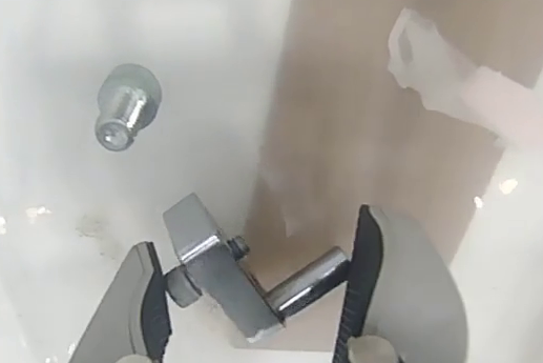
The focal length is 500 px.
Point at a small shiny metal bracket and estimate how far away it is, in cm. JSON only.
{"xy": [223, 279], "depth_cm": 12.2}
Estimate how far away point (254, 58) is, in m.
0.111
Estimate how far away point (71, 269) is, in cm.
14.6
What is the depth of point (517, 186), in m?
0.139
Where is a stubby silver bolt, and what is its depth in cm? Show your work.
Position in the image: (125, 103)
Edges: (101, 85), (146, 126)
Span in pixels = sqrt((146 - 101)**2 + (126 - 85)**2) = 61 px
True span ~ 1.4 cm
Depth = focal length * true span / span in pixels = 500 * 1.4 / 61 = 11.5 cm
